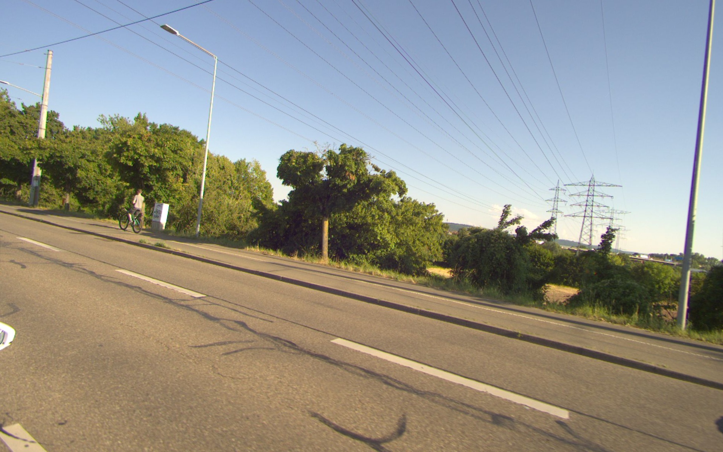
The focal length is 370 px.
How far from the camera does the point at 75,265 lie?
27.4 ft

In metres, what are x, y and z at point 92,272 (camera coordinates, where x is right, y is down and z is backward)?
(-5.63, 0.73, -7.73)

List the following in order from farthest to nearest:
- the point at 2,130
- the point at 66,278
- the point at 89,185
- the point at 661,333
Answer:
1. the point at 2,130
2. the point at 89,185
3. the point at 661,333
4. the point at 66,278

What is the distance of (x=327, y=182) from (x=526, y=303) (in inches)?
302

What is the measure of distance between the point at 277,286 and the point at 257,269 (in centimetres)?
194

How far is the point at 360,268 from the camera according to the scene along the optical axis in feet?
41.9

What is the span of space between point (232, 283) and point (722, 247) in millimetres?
19874

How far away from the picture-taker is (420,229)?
16114 millimetres

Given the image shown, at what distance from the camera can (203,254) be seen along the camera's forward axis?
12593 millimetres

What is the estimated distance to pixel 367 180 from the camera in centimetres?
1359

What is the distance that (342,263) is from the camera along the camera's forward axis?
51.1 ft

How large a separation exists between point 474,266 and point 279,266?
735 centimetres

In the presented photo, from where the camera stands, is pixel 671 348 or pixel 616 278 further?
pixel 616 278

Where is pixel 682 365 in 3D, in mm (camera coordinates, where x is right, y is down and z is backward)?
(5253, 2047, -6112)

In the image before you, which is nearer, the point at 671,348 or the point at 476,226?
the point at 671,348

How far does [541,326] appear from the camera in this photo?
25.3 ft

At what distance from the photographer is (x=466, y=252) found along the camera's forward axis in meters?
14.0

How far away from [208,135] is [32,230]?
769cm

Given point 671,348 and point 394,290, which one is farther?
point 394,290

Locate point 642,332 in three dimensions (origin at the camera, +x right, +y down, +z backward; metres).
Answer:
(6.21, 2.05, -8.25)

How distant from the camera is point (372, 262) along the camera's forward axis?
55.4 feet

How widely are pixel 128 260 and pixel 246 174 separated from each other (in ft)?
148

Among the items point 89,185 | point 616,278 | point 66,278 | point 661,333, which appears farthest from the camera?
point 89,185
